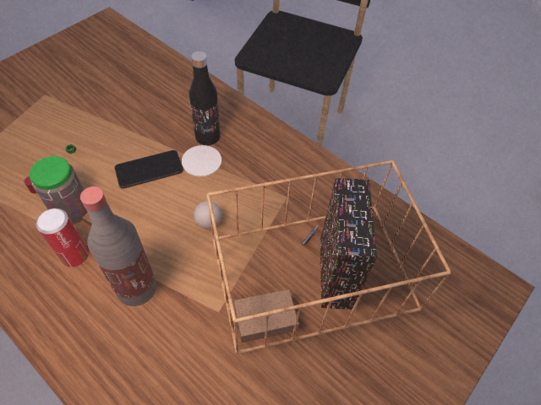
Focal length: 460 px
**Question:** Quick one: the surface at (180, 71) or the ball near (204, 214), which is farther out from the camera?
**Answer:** The surface at (180, 71), by depth.

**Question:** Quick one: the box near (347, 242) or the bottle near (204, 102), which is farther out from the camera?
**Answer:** The bottle, by depth.

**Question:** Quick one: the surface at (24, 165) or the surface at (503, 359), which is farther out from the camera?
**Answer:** The surface at (503, 359), by depth.

